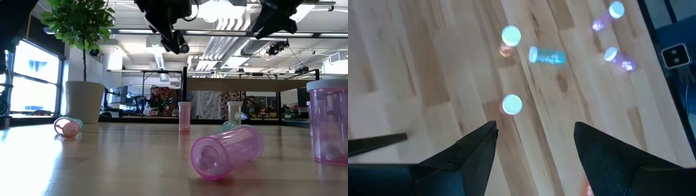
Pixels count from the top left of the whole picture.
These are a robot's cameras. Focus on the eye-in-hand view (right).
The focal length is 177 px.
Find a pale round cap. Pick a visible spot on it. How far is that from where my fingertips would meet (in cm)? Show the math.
Where the fingertips would meet: pixel (539, 130), depth ~ 11.0 cm
Pale round cap: pixel (512, 104), depth ~ 23.9 cm
Forward = object depth - fingertip depth = 23.9 - 11.0 = 12.9 cm
Right of the fingertips ~ -2.4 cm
Down from the fingertips ~ -1.2 cm
Distance = sqrt(forward**2 + right**2 + down**2) = sqrt(12.9**2 + (-2.4)**2 + (-1.2)**2) = 13.2 cm
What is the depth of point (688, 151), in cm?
38.1
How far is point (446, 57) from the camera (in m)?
0.283
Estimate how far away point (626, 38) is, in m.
0.379
